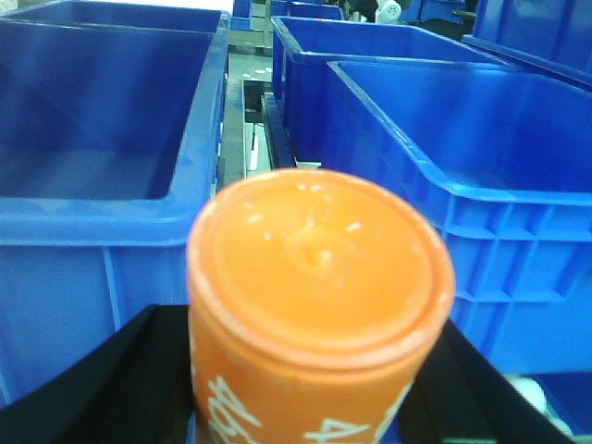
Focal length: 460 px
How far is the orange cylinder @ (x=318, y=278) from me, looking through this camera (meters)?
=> about 0.078 m
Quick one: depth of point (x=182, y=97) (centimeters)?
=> about 63.4 cm
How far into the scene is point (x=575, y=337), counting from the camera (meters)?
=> about 0.347 m
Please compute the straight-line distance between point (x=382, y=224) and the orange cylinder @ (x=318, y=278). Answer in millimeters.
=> about 19 mm
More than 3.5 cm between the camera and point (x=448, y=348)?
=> yes
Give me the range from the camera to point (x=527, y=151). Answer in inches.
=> about 26.1 in
